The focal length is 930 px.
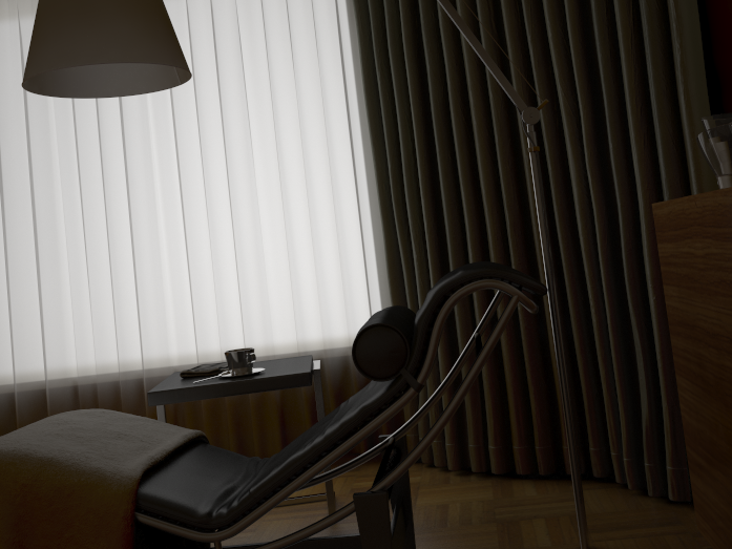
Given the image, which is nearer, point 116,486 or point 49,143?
point 116,486

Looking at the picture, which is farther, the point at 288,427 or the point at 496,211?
the point at 288,427

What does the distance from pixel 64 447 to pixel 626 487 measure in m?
1.80

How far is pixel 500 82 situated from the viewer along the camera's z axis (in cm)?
254

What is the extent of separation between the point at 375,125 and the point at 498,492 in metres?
1.51

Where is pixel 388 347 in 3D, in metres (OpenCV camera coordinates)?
(0.05, 0.16, 2.08)

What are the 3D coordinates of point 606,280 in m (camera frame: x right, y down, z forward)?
(0.77, 0.02, 2.99)

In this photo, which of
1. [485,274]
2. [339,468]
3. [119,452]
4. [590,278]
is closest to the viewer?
[485,274]

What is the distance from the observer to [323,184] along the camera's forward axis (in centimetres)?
394

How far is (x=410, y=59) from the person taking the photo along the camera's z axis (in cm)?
353

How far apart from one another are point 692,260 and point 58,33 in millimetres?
1648

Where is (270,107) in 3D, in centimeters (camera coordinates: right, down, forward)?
(-41, -72, 395)

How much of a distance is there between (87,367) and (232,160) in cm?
109

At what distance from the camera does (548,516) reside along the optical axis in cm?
290

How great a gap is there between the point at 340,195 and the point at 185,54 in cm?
92

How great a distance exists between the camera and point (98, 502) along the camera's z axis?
7.00ft

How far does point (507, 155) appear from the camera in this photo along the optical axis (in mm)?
3272

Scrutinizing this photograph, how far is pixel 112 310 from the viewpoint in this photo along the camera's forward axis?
4.05 metres

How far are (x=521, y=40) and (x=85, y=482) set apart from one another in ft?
6.65

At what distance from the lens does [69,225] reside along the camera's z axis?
13.2 feet

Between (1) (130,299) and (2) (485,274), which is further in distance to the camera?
(1) (130,299)

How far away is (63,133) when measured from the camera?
403 centimetres

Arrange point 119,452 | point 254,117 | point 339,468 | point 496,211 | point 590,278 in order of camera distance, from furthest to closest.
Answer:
point 254,117 > point 496,211 > point 590,278 > point 339,468 > point 119,452
